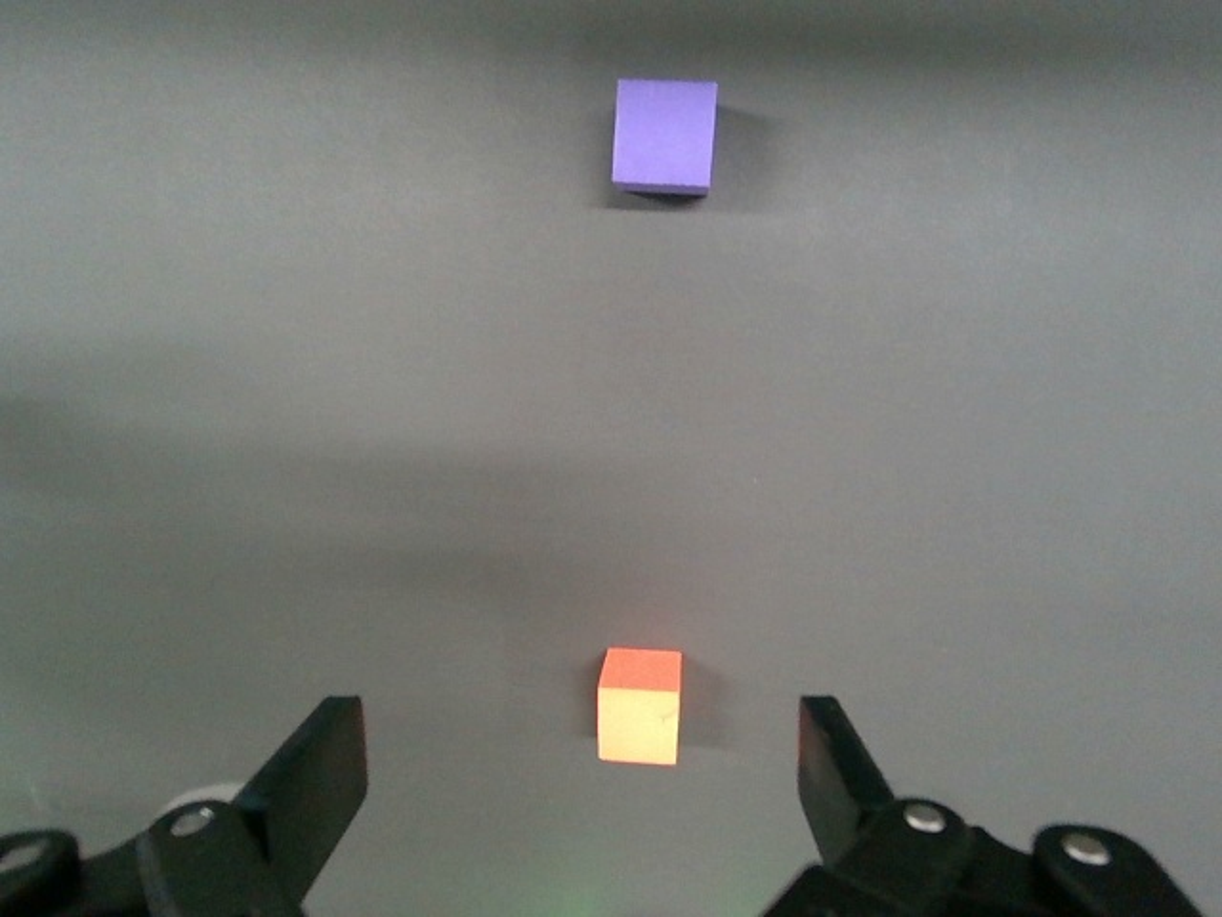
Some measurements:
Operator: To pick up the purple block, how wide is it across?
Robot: 0.061 m
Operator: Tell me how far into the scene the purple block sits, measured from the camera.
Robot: 0.454 m
